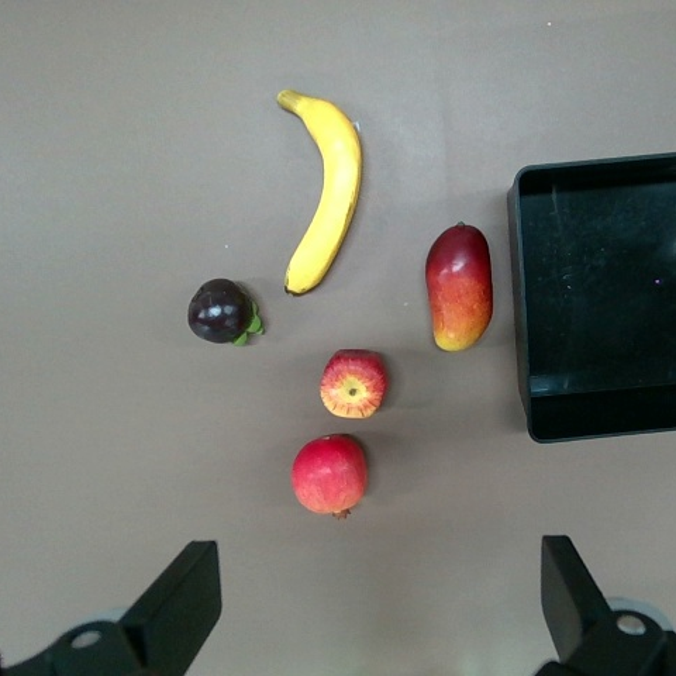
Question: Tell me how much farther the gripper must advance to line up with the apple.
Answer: Around 35.3cm

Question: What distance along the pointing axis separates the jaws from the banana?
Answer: Around 35.3cm

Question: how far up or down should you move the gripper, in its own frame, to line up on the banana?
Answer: 17.5cm up

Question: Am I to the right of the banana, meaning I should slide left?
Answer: Yes

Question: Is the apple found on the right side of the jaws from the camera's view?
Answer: No

